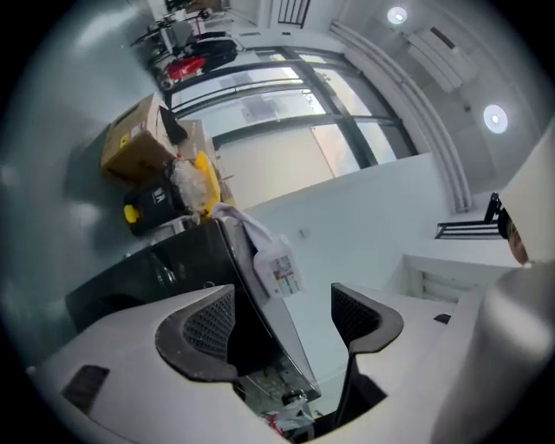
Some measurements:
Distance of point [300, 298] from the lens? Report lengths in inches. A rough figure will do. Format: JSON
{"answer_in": 41}
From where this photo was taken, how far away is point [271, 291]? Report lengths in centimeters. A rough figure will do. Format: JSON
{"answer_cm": 29}
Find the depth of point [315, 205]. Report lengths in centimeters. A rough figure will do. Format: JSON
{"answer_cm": 110}
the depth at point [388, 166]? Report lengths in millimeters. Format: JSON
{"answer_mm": 1239}
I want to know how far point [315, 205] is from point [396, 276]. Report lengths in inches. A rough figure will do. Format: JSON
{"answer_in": 52}
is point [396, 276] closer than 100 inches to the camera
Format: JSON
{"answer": true}
